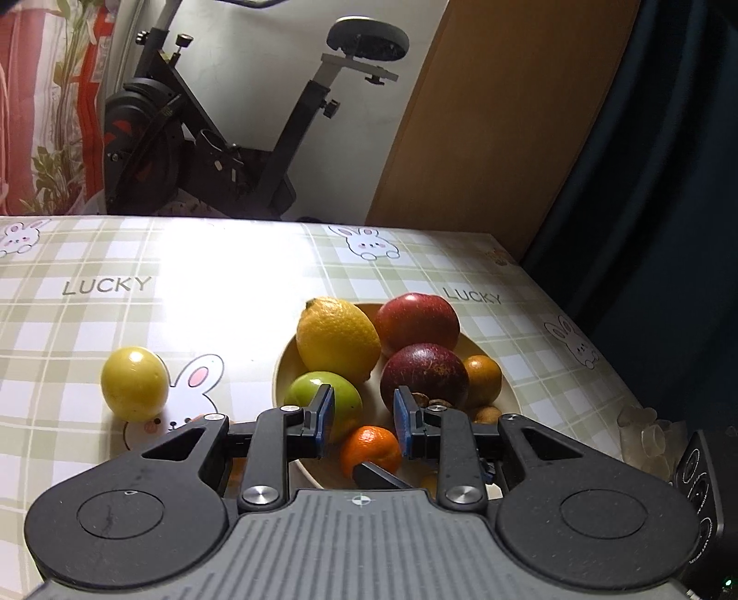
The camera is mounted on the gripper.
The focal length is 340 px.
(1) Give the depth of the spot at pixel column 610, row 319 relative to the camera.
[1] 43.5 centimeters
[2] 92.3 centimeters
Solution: 1
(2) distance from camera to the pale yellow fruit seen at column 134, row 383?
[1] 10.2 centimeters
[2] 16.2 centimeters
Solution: 2
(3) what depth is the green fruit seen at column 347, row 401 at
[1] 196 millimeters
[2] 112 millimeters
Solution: 1
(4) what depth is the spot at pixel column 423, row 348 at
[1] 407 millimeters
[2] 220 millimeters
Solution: 2
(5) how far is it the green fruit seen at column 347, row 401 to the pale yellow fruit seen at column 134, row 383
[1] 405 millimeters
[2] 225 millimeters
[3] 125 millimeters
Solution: 3
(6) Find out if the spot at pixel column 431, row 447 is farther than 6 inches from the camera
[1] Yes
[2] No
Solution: 2
